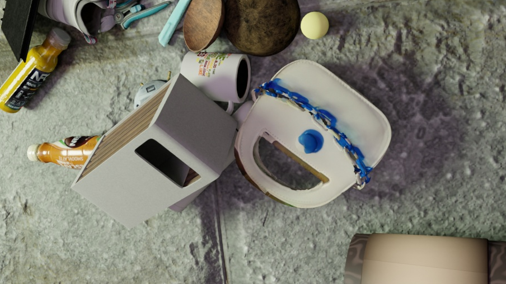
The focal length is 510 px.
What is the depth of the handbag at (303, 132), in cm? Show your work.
Opposite edges: (253, 92), (368, 178)
True size parallel to the image plane ~ 20.2 cm
Apparent size = sqrt((368 - 253)**2 + (178 - 92)**2) = 144 px
Distance from the camera = focal length * true size / apparent size = 510 * 20.2 / 144 = 71.5 cm
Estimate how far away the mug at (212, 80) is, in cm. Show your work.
Opposite edges: (179, 72), (250, 72)
True size parallel to the image plane ~ 10.9 cm
Apparent size = 250 - 179 = 71 px
Distance from the camera = focal length * true size / apparent size = 510 * 10.9 / 71 = 78.3 cm
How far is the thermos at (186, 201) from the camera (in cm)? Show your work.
Opposite edges: (252, 101), (177, 212)
True size parallel to the image plane ~ 21.4 cm
Apparent size = sqrt((252 - 177)**2 + (212 - 101)**2) = 134 px
Distance from the camera = focal length * true size / apparent size = 510 * 21.4 / 134 = 81.4 cm
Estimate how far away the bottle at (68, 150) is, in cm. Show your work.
Opposite edges: (26, 154), (92, 152)
True size parallel to the image plane ~ 11.7 cm
Apparent size = sqrt((92 - 26)**2 + (154 - 152)**2) = 66 px
Distance from the camera = focal length * true size / apparent size = 510 * 11.7 / 66 = 90.4 cm
